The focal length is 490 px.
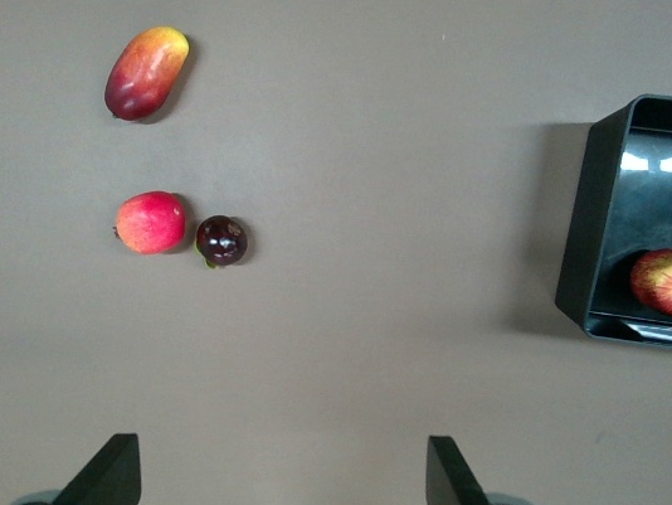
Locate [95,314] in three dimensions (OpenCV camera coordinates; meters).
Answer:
(-0.323, 0.082, 0.633)

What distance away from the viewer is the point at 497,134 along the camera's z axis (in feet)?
1.933

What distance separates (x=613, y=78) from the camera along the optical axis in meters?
0.578

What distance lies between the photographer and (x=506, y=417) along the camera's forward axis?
62.1cm

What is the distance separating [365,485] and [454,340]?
0.230 metres

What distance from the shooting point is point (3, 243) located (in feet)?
2.062

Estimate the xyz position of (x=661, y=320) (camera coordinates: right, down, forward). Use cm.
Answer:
(39.3, 8.3, 60.0)

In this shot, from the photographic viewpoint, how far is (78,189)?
617 millimetres

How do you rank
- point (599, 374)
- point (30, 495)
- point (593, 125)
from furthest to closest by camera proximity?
point (30, 495)
point (599, 374)
point (593, 125)

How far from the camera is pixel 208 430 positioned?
64.2cm

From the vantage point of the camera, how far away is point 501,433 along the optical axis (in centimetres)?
62.3

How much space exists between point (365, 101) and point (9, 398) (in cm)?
62.8

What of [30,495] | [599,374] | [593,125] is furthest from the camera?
[30,495]

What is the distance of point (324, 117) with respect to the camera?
595 mm

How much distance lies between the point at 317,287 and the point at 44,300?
37.0cm

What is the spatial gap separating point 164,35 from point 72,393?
480mm

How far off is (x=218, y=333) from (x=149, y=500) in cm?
26.9

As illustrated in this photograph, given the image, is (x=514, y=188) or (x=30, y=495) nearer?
(x=514, y=188)

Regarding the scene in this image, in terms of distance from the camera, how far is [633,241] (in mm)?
593

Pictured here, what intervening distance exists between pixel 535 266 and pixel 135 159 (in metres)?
0.514

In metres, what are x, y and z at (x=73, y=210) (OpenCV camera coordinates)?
(-0.342, -0.054, 0.620)

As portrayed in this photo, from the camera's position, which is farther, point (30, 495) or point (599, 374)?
point (30, 495)

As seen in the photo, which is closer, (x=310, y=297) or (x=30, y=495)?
(x=310, y=297)
